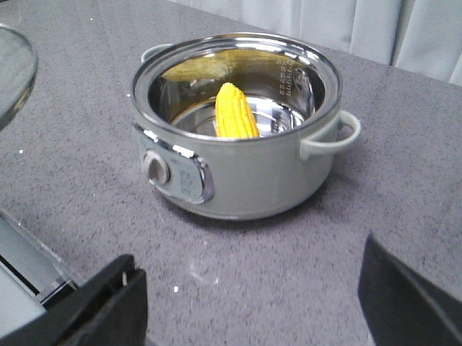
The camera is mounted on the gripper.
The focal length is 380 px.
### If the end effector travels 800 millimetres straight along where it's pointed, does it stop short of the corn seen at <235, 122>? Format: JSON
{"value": false}

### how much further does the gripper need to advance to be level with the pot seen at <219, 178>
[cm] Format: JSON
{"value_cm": 25.3}

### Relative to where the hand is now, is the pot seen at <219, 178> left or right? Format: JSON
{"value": "left"}

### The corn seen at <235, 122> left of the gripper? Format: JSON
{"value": true}

